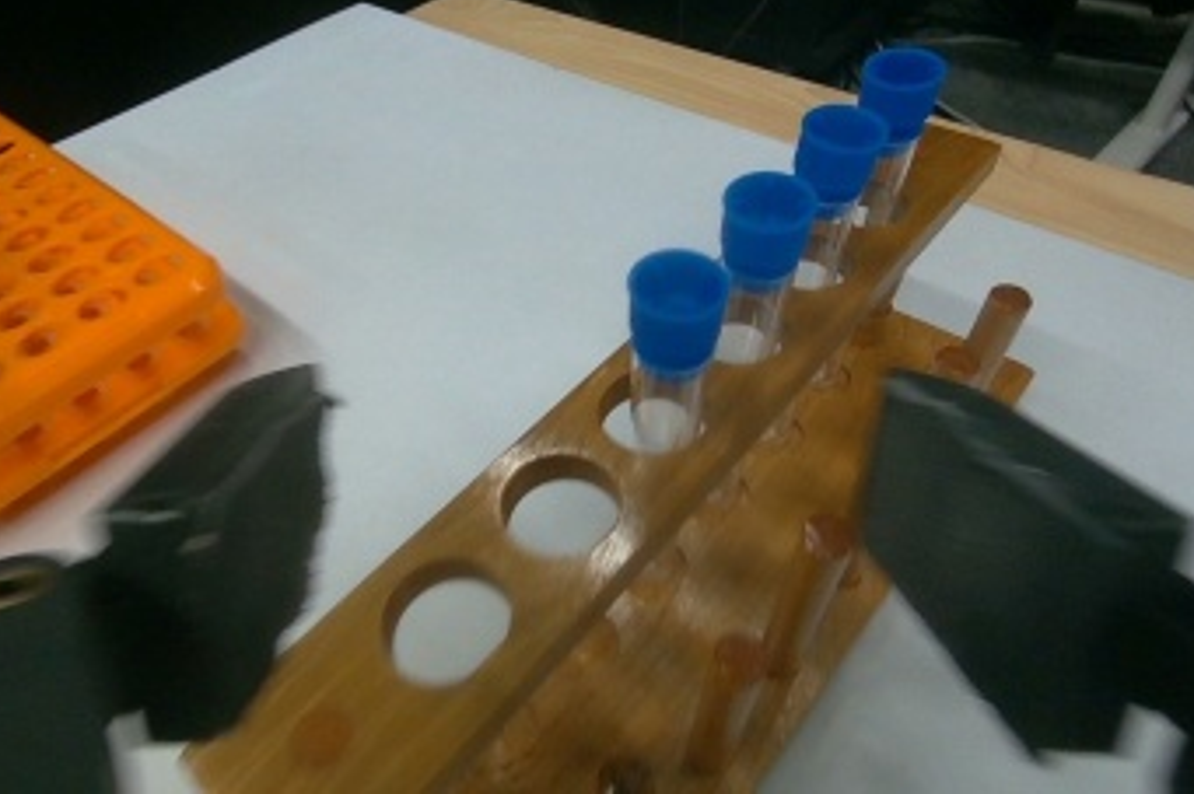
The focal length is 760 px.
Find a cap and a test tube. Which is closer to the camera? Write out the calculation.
Cap: at (845, 134), depth ≈ 15.3 cm
Test tube: at (674, 281), depth ≈ 12.7 cm
Compare the depths: 12.7 < 15.3
Answer: test tube
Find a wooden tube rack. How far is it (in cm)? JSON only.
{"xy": [565, 715], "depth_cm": 18.5}
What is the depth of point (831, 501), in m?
0.217
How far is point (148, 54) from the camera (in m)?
1.080
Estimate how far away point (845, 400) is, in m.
0.242
